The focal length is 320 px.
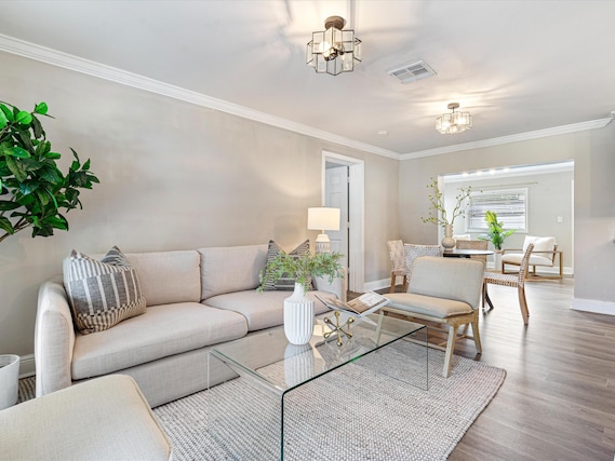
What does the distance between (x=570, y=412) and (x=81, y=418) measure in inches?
97.4

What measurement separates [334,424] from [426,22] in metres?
2.56

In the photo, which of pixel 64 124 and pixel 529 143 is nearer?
pixel 64 124

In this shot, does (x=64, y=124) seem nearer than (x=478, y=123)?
Yes

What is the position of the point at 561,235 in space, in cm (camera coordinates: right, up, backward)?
(581, -12, -729)

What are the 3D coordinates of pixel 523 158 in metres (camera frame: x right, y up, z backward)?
(3.16, 1.06, -4.66)

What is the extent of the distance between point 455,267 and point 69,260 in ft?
9.58

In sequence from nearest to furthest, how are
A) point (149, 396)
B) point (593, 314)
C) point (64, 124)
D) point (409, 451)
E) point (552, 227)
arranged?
point (409, 451)
point (149, 396)
point (64, 124)
point (593, 314)
point (552, 227)

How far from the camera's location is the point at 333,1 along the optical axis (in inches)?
75.5

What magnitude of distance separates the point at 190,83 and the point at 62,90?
3.27ft

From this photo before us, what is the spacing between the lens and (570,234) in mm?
7163

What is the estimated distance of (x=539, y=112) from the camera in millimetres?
3743

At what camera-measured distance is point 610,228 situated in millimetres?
3949

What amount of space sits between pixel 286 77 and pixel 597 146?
4.08m

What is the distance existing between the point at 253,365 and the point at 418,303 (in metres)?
1.50

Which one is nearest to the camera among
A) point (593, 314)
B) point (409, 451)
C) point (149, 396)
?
point (409, 451)

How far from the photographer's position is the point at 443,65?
2660 mm

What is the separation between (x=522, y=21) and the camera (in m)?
2.07

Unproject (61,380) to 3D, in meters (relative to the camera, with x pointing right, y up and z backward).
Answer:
(-1.22, -0.74, -1.60)

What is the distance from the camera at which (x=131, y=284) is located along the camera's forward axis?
7.22 ft

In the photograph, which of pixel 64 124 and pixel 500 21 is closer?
pixel 500 21

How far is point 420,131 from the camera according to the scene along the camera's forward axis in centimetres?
451

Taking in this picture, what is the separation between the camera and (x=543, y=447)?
5.25 ft
